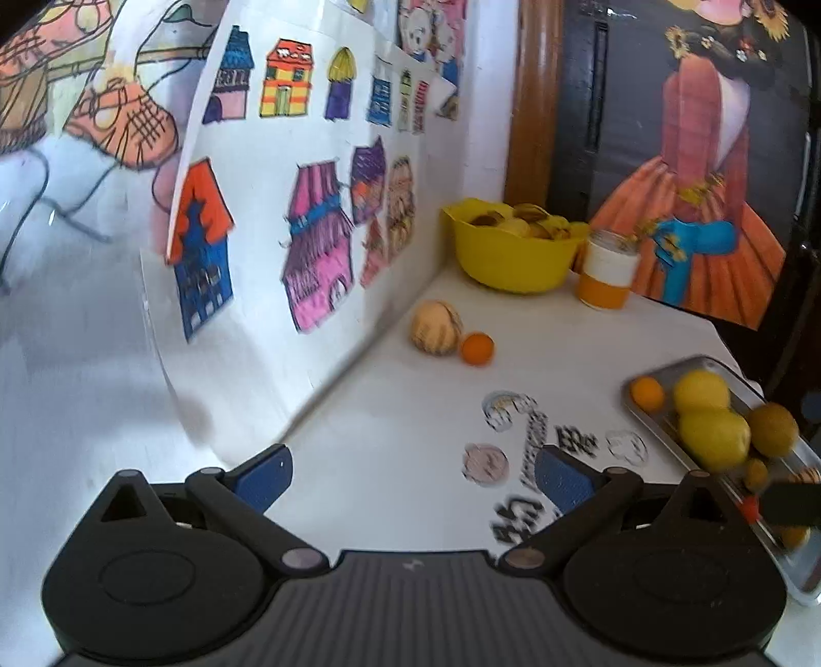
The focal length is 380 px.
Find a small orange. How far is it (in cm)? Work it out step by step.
Pixel: (477, 346)
Opposite edges: (460, 349), (494, 349)
Size in the image = 494 - 460 = 34 px
Real size ≈ 3.3 cm
Distance = focal length * real size / size in the image = 380 * 3.3 / 34 = 36.9 cm
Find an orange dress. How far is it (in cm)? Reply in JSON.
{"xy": [734, 286], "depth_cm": 70.5}
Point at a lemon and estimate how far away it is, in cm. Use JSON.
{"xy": [697, 390], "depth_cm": 28.0}
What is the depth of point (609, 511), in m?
0.074
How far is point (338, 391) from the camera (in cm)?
30.8
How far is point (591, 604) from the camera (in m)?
0.042
